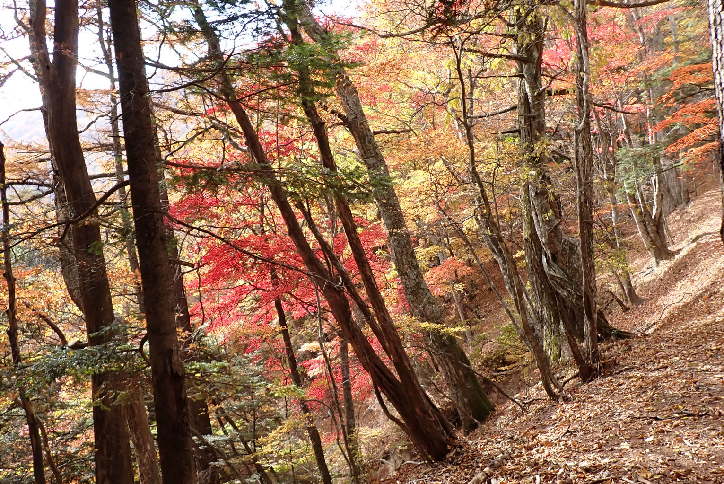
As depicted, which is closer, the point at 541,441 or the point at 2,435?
the point at 541,441

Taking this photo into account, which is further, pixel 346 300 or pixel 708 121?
pixel 708 121

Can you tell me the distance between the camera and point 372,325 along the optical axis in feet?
19.8

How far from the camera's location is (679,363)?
6148 mm

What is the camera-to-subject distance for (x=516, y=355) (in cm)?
1203

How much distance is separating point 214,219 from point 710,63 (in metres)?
12.7

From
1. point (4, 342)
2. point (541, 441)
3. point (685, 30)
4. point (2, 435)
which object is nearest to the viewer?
point (541, 441)

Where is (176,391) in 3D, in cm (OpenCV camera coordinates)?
(-149, 119, 382)

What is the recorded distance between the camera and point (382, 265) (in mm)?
13829

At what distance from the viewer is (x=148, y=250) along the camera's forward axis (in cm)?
393

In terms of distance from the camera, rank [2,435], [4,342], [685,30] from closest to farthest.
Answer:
[4,342] → [2,435] → [685,30]

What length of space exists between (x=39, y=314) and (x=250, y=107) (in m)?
6.56

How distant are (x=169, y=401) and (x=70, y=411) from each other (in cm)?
873

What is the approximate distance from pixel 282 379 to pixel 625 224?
18111 mm

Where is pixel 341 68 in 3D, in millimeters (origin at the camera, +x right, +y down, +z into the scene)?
(-205, -1685, 4724)

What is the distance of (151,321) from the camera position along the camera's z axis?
393 centimetres

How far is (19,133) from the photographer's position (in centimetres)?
6371

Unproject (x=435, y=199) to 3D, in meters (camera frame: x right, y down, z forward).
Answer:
(1.39, -0.80, 9.37)

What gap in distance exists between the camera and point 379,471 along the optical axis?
13054 mm

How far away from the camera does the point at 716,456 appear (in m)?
3.85

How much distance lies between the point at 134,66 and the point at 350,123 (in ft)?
14.7

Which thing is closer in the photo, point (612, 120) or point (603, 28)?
point (603, 28)

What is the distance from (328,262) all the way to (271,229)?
88 cm
